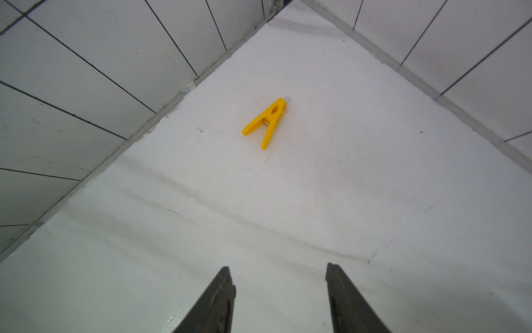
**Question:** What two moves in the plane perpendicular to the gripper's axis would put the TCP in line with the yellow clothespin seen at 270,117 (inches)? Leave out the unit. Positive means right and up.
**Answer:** -0.1, 1.6

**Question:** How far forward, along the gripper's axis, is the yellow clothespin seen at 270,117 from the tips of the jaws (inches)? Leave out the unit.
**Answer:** 5.7

